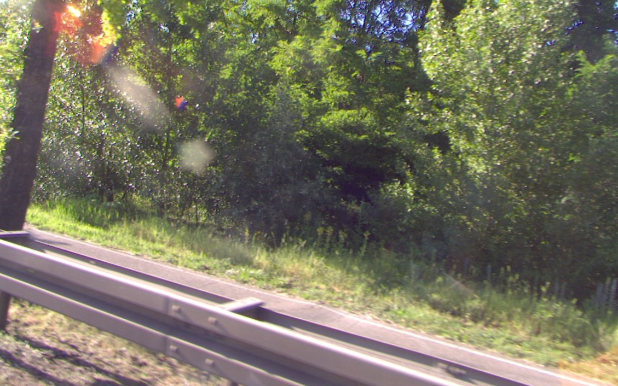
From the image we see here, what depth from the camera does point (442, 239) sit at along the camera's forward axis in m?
11.5

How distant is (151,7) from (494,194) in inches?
270

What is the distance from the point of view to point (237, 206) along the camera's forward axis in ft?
34.8

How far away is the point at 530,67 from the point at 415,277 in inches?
156

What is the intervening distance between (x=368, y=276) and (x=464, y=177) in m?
2.73

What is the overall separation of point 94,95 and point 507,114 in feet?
31.8

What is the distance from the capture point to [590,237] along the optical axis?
951cm

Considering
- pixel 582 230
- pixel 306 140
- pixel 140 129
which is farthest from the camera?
pixel 306 140

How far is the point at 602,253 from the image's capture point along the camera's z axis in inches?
368

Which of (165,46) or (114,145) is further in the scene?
(114,145)

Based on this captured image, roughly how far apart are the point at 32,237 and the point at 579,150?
360 inches

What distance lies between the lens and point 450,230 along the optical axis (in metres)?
10.0

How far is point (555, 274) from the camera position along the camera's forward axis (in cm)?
1016

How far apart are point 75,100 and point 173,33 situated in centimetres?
294

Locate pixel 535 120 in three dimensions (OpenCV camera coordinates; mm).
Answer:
(4261, -1350, 10635)

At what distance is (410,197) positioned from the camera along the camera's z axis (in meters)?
12.5

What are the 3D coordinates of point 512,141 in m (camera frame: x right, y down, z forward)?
(3.63, -0.90, 10.09)

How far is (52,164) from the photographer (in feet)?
46.2

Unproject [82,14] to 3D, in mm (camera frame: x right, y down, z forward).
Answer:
(-4536, -3444, 10282)

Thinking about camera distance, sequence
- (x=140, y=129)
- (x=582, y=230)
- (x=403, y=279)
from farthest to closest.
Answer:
(x=140, y=129) > (x=582, y=230) > (x=403, y=279)

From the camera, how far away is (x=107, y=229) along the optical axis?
10.1 m

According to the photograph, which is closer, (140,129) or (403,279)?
(403,279)

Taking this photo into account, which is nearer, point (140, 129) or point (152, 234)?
point (152, 234)
